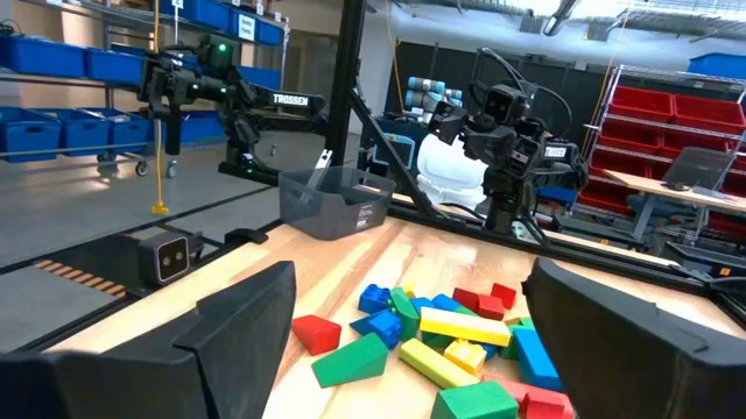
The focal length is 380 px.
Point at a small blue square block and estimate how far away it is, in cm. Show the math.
Position in the image: (537, 368)
Opposite edges: (520, 329), (544, 388)
Apparent size = √((544 − 520)² + (388 − 329)²) = 64 px
Real size ≈ 6.0 cm
Depth = focal length × real size ÷ apparent size = 380 × 6.0 ÷ 64 = 35.6 cm
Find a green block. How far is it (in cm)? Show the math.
Position in the image: (356, 362)
Opposite edges: (318, 382), (386, 348)
Apparent size = √((386 − 318)² + (382 − 348)²) = 76 px
Real size ≈ 6.6 cm
Depth = focal length × real size ÷ apparent size = 380 × 6.6 ÷ 76 = 33.0 cm
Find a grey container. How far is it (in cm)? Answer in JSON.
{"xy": [332, 210], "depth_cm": 59.4}
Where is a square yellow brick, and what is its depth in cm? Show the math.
Position in the image: (464, 354)
Opposite edges: (449, 347), (483, 363)
Apparent size = √((483 − 449)² + (363 − 347)²) = 38 px
Real size ≈ 3.4 cm
Depth = focal length × real size ÷ apparent size = 380 × 3.4 ÷ 38 = 34.0 cm
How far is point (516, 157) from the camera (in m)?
0.571
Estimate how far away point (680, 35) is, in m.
3.994
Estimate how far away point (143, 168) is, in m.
3.437
